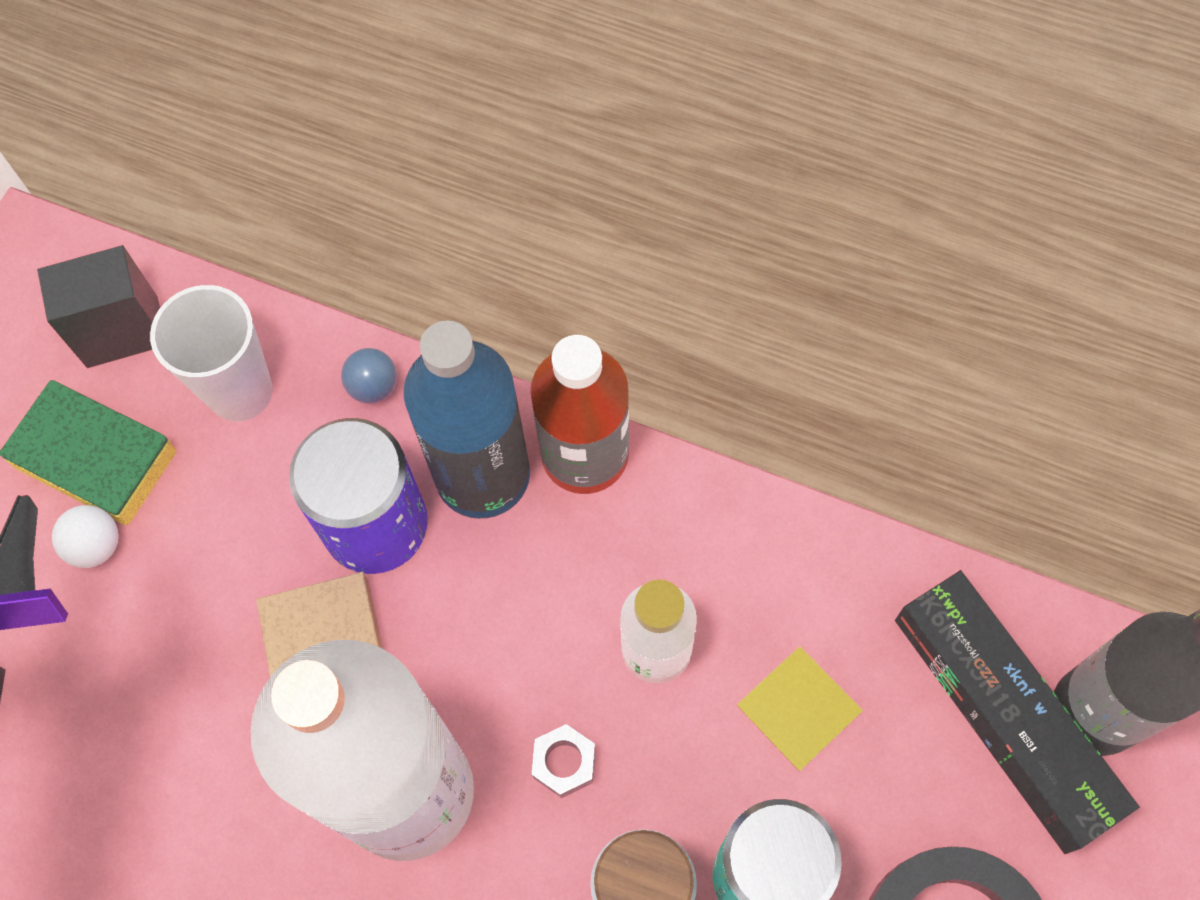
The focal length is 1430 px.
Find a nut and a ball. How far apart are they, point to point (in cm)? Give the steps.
Nut: pixel (550, 744), depth ≈ 92.4 cm
Ball: pixel (368, 375), depth ≈ 100.3 cm
Difference in the image plane ≈ 27.4 cm
Depth difference = 100.3 − 92.4 = 7.9 cm
Straight-line distance = √(difference in the image plane² + depth difference²) = √(27.4² + 7.9²) = 28.5 cm
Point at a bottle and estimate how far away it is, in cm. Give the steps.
Pixel: (467, 422)
Edges: (414, 429), (518, 409)
Size in pixels = √((518 − 414)² + (429 − 409)²) = 106 px
Physical size ≈ 6.4 cm
Distance from the camera = focal length × physical size ÷ size in pixels = 1430 × 6.4 ÷ 106 = 86.3 cm
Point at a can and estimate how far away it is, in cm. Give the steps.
Pixel: (359, 495)
Edges: (309, 521), (410, 471)
Size in pixels = √((410 − 309)² + (521 − 471)²) = 113 px
Physical size ≈ 7.0 cm
Distance from the camera = focal length × physical size ÷ size in pixels = 1430 × 7.0 ÷ 113 = 88.6 cm
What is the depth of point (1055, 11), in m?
2.167
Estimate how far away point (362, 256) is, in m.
2.039
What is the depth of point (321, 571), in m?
0.991
